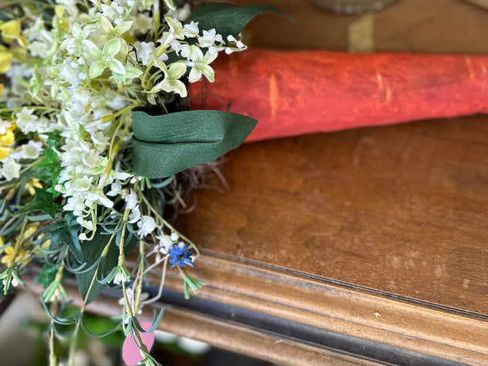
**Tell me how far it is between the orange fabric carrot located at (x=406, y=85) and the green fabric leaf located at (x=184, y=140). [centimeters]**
18.4

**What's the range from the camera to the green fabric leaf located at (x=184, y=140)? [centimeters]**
44.4

